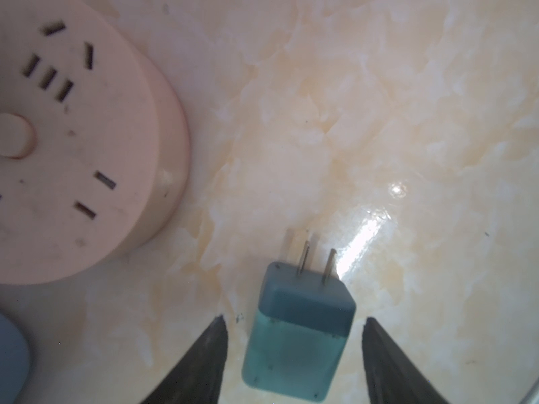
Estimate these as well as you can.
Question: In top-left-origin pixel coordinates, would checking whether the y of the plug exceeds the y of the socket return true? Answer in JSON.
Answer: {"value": "yes"}

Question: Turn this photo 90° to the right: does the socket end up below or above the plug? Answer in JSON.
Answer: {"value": "above"}

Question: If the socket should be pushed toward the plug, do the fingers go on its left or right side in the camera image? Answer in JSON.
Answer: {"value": "left"}

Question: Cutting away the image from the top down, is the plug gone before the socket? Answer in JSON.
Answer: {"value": "no"}

